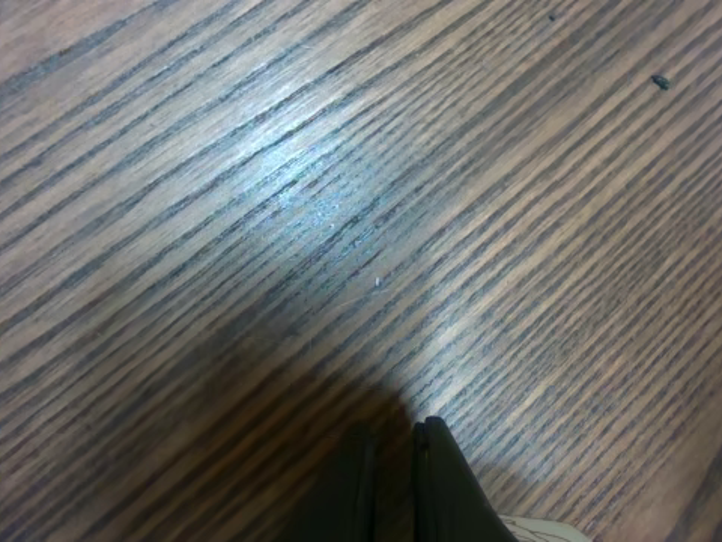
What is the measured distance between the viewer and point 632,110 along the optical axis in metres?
0.111

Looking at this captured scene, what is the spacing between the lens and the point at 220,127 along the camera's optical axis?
9.8 cm

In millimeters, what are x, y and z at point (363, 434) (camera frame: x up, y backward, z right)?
(-29, -86, 1)

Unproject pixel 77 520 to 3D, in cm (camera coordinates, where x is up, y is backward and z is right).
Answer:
(-4.5, -9.1, -5.1)

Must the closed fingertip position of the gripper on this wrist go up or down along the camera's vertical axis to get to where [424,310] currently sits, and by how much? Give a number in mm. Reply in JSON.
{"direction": "up", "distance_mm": 26}

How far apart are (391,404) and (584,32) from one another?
0.314ft

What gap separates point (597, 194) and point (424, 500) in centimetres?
7.7

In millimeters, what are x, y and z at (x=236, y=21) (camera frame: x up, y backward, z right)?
(50, -100, -25)

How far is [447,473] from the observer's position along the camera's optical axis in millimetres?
70

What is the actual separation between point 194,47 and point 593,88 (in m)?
0.088

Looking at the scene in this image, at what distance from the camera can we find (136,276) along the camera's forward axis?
3.72 inches

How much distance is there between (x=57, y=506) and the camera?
90 millimetres

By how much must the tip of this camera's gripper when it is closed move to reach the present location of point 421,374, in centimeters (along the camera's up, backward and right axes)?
(1.3, -0.6, 0.8)

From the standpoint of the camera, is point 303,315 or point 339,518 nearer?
point 339,518

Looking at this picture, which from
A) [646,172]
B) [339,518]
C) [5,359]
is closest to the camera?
[339,518]

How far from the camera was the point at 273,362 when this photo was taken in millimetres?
97

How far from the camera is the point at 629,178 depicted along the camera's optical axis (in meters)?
0.110

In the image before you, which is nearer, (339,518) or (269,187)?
(339,518)

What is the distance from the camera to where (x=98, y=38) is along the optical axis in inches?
3.79

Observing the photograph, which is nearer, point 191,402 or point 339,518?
point 339,518

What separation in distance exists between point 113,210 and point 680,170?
125 millimetres

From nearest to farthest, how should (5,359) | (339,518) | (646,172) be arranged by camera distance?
1. (339,518)
2. (5,359)
3. (646,172)

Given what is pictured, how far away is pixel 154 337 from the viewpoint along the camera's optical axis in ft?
0.309

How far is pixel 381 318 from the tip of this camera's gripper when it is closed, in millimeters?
25

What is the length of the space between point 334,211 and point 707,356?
0.094 meters

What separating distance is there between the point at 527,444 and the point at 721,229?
71mm

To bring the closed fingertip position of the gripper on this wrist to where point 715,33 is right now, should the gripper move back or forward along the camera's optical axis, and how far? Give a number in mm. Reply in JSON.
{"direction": "forward", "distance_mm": 21}
